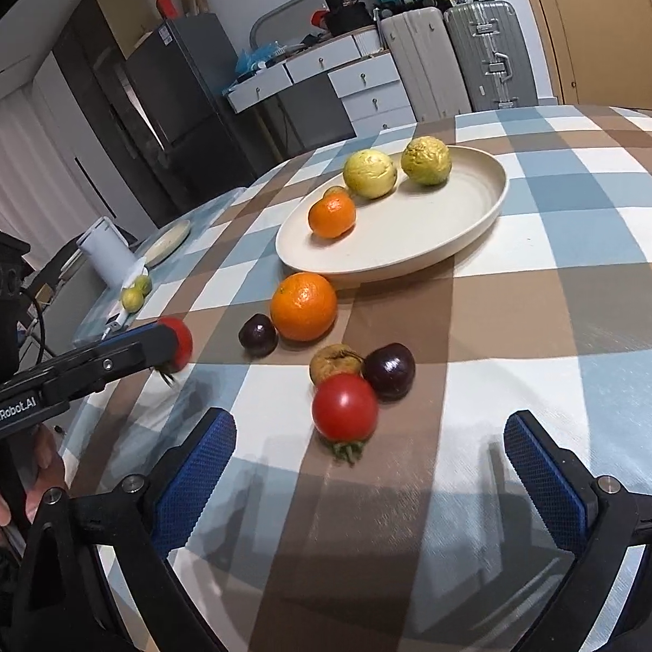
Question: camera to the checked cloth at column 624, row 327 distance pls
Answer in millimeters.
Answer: 133mm.

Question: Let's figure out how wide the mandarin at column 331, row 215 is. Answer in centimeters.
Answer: 4.2cm.

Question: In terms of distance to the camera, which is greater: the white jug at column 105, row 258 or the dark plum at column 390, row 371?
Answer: The white jug.

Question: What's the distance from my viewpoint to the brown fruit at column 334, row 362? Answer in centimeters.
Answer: 16.0cm.

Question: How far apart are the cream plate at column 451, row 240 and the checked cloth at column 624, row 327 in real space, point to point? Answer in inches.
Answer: 4.3in.

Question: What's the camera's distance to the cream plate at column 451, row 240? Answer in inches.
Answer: 7.2in.

